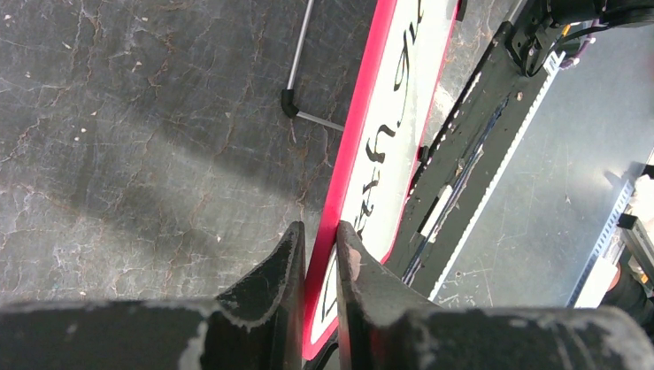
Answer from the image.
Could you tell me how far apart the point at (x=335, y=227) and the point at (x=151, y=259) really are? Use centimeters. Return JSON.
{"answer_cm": 22.7}
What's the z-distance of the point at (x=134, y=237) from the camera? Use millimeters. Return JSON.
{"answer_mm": 297}
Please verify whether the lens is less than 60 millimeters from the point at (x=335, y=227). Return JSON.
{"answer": false}
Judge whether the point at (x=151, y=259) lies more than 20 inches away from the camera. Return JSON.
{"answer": false}
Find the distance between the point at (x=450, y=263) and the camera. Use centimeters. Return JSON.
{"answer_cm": 49.6}
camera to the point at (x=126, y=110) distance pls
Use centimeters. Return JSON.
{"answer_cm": 27.7}
